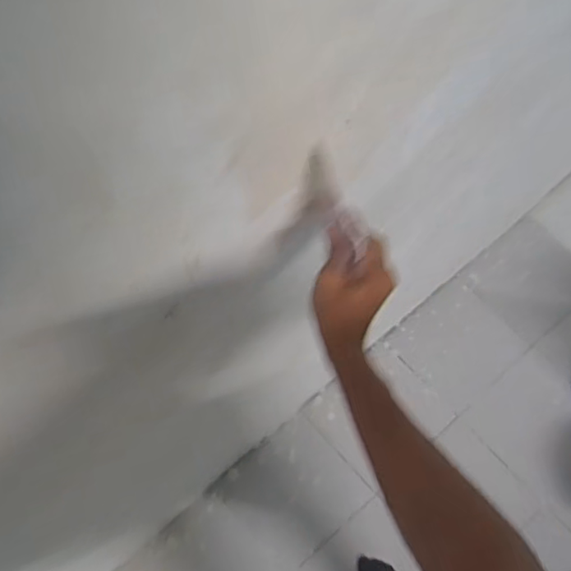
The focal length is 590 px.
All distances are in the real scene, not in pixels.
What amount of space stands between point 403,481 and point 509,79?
158.4 cm

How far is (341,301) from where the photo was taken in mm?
533

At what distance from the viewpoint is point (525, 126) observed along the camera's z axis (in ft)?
5.75

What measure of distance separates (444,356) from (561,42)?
3.125 ft

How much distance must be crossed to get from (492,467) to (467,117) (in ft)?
3.25

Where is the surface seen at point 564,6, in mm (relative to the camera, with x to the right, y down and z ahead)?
(748, -740, 1678)

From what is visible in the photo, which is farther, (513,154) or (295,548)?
(513,154)

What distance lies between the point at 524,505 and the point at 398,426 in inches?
45.79

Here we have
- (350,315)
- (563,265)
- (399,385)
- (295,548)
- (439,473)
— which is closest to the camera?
(439,473)

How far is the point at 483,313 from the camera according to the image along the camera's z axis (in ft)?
5.29

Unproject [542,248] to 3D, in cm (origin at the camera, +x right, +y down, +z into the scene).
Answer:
(71.9, -9.8, 167.2)

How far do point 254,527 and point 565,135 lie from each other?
4.561 ft

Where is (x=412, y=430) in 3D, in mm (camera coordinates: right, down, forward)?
(107, 124, 491)

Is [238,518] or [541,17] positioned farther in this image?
[541,17]

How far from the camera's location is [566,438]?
1.48 meters

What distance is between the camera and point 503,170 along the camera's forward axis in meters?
1.72

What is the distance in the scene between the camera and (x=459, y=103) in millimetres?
1835

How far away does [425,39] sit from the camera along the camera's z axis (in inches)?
70.35

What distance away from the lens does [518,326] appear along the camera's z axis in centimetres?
162.1

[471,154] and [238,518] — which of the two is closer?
[238,518]

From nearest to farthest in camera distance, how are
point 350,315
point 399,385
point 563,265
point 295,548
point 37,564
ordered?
1. point 350,315
2. point 37,564
3. point 295,548
4. point 399,385
5. point 563,265

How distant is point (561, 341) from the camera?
5.303ft

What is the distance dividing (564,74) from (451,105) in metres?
0.31
